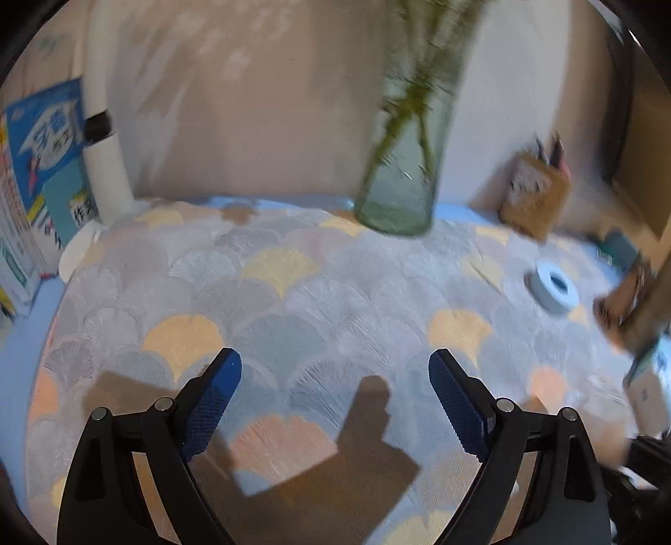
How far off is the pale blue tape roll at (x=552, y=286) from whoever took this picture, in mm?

196 mm

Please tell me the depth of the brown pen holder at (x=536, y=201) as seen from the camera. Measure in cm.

26.4 cm

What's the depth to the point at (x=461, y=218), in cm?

31.0 cm

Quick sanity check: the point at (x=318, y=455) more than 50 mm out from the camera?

yes

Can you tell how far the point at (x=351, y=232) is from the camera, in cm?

24.2 cm

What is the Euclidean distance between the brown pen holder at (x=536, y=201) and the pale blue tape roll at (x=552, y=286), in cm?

14.4 cm

